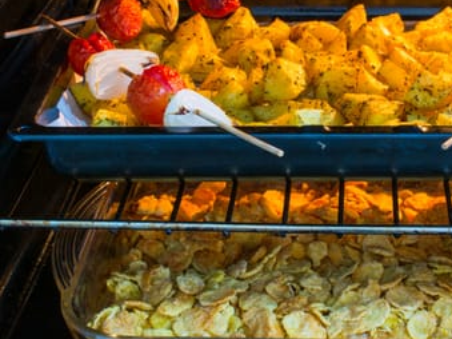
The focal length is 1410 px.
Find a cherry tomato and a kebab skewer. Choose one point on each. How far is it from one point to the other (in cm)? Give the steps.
Cherry tomato: at (152, 92), depth: about 80.9 cm
Kebab skewer: at (168, 2), depth: about 90.4 cm
Difference across the image: about 6.1 cm
Depth difference = 90.4 - 80.9 = 9.5 cm
Total distance = sqrt(difference across the image^2 + depth difference^2) = sqrt(6.1^2 + 9.5^2) = 11.3 cm
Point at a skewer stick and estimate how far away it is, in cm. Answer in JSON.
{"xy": [224, 126], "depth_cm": 75.2}
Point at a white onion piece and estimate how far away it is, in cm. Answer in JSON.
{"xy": [112, 72], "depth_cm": 84.8}
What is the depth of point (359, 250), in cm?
85.3
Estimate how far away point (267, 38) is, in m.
0.93
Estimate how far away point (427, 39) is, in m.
0.92
